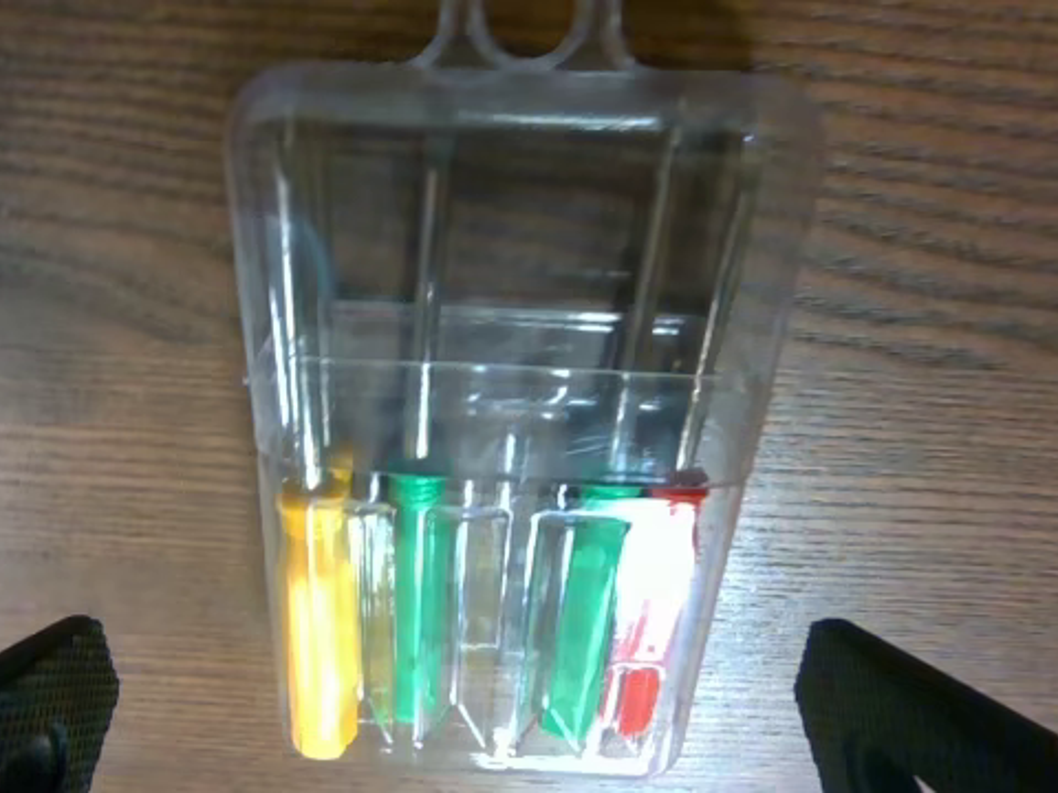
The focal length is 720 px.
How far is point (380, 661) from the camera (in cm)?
12.5
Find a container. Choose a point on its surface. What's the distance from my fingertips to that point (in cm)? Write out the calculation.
Where the fingertips would meet: at (450, 656), depth ≈ 9.5 cm
Container: at (519, 221), depth ≈ 10.6 cm
Ahead = object depth - fingertip depth = 10.6 - 9.5 = 1.1 cm
Right of the fingertips ≈ 1.0 cm
Down from the fingertips ≈ -6.0 cm
Straight-line distance = sqrt(ahead^2 + right^2 + down^2) = sqrt(1.1^2 + 1.0^2 + (-6.0)^2) = 6.2 cm
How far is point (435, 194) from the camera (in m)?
0.105
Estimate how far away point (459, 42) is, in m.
0.096
